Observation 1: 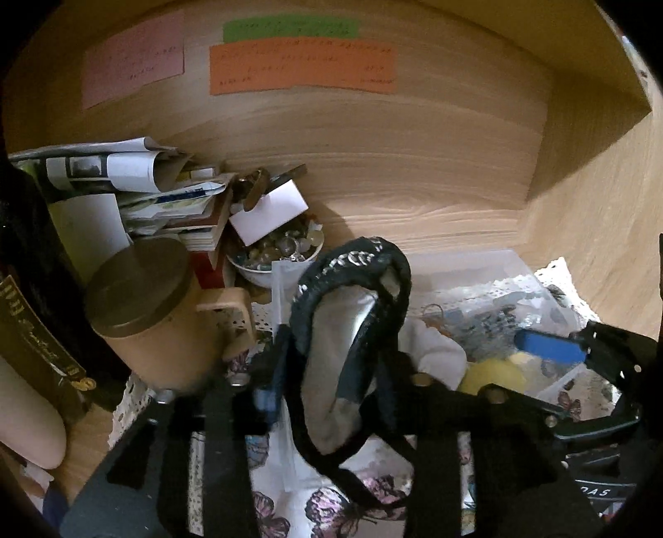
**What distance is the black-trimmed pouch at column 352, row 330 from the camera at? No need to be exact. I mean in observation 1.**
11 cm

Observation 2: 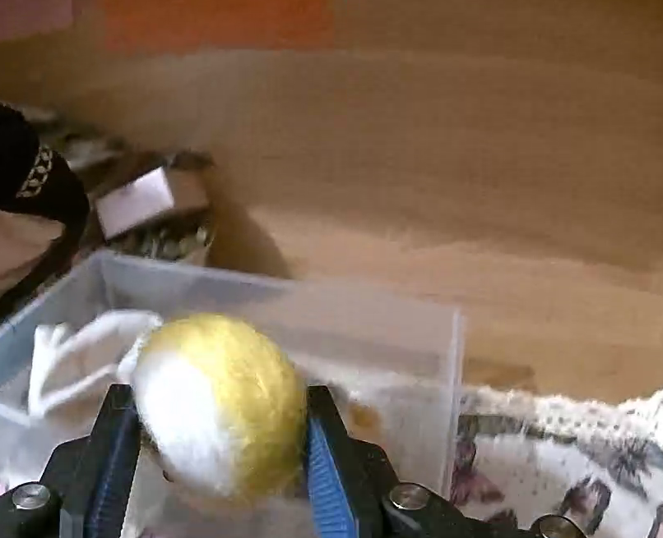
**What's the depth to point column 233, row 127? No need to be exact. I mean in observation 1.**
23 cm

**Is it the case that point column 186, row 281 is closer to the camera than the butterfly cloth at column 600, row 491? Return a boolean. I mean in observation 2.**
False

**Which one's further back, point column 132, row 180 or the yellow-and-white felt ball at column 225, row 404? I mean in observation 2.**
Point column 132, row 180

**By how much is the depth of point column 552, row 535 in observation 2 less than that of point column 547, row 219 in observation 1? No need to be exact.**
25 cm

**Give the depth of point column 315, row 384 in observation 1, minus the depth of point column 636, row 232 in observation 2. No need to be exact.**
-28 cm

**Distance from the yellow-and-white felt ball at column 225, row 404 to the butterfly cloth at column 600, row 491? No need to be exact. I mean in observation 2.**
26 cm

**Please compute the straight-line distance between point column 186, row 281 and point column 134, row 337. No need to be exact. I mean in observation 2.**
8 cm

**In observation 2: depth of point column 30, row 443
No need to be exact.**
21 cm

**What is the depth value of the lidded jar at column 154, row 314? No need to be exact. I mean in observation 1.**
11 cm

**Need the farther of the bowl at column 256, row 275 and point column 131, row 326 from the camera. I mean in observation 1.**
The bowl at column 256, row 275

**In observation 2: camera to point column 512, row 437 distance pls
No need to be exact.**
30 cm

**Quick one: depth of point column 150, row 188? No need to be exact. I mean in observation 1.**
14 cm

